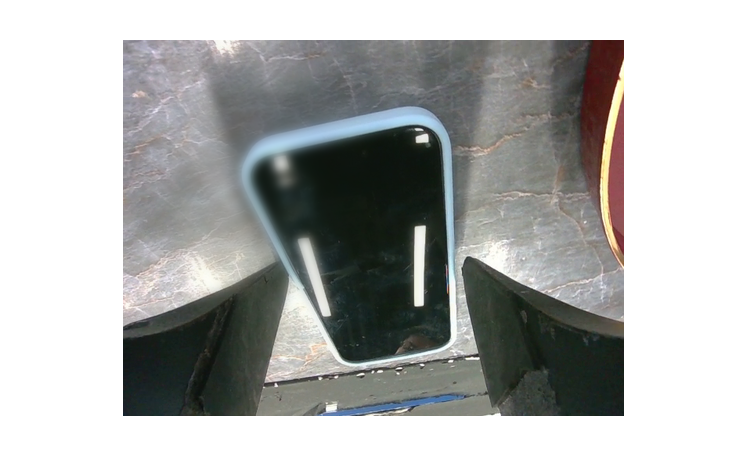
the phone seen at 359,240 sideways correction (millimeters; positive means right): -6
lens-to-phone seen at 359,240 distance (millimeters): 131
